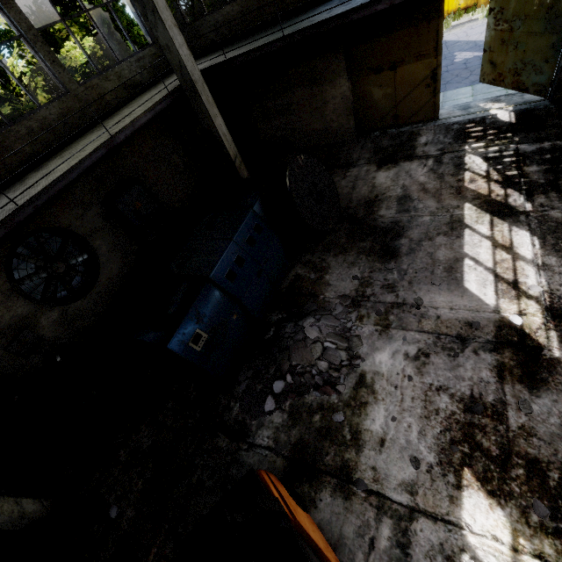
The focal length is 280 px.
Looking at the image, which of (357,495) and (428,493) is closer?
(428,493)

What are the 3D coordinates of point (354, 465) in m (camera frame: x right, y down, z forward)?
(1.12, 2.82, 4.29)

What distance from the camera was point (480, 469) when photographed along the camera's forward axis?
3.78 m

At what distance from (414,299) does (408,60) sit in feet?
26.0

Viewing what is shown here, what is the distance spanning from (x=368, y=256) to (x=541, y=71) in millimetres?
7820

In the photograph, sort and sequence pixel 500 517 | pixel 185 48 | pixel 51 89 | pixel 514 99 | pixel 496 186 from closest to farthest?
pixel 500 517 < pixel 496 186 < pixel 185 48 < pixel 514 99 < pixel 51 89

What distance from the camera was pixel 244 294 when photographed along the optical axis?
598 centimetres

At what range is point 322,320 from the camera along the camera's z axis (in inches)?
231

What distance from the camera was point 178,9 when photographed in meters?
9.59

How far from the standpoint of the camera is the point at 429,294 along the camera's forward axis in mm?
5652

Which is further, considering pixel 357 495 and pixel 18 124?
pixel 18 124

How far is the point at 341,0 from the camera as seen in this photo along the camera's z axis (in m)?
7.42

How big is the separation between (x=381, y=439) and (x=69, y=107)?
11.0 meters

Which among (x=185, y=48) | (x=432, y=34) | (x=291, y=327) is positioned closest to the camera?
(x=291, y=327)

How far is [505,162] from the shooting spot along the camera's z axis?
23.8ft

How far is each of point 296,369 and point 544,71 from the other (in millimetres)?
10930

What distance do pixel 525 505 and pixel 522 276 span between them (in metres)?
3.68

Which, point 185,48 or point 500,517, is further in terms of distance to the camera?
point 185,48

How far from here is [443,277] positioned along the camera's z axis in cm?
579

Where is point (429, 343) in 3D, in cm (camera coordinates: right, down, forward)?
(267, 113, 505)

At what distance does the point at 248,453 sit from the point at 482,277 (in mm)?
5502

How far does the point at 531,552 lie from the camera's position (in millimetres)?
3197

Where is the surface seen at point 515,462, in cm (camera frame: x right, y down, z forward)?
(310, 239, 371)
